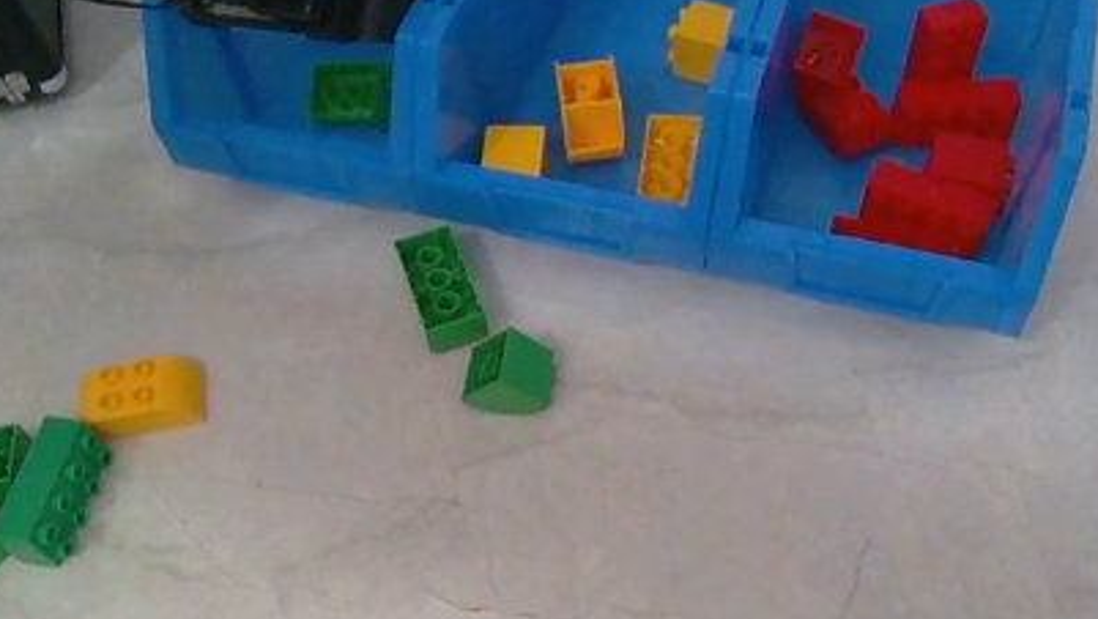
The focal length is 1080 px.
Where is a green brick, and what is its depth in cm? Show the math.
Pixel: (42, 516)
Opposite edges: (22, 560), (87, 425)
Span in pixels = sqrt((87 - 22)**2 + (560 - 425)**2) = 150 px
Actual span ~ 6.8 cm
Distance from the camera = focal length * actual span / span in pixels = 1080 * 6.8 / 150 = 49.0 cm
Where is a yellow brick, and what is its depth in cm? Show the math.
Pixel: (135, 398)
Opposite edges: (83, 406), (202, 386)
Span in pixels = sqrt((202 - 83)**2 + (406 - 386)**2) = 121 px
Actual span ~ 5.6 cm
Distance from the camera = focal length * actual span / span in pixels = 1080 * 5.6 / 121 = 50.0 cm
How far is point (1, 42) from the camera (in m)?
0.614
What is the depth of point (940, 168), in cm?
55.7
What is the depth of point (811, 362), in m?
0.535
